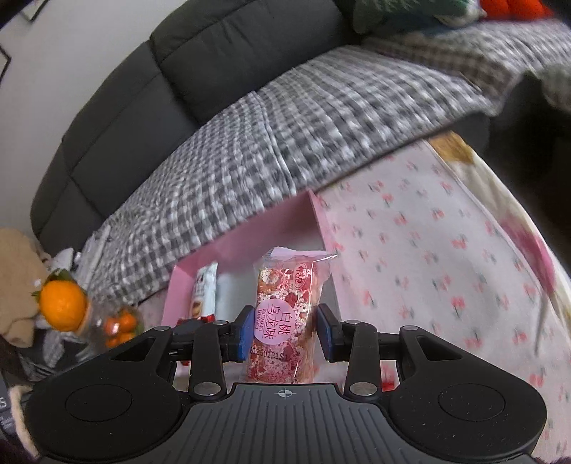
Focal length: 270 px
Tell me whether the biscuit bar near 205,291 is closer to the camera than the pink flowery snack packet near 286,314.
No
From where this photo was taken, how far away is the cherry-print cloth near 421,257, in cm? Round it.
Approx. 25 cm
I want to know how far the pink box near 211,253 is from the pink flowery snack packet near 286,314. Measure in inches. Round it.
Approx. 11 in
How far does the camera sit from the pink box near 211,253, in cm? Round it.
Approx. 40 cm
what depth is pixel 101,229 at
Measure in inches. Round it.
Approx. 34 in
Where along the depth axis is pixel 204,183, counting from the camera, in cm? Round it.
Approx. 45 cm
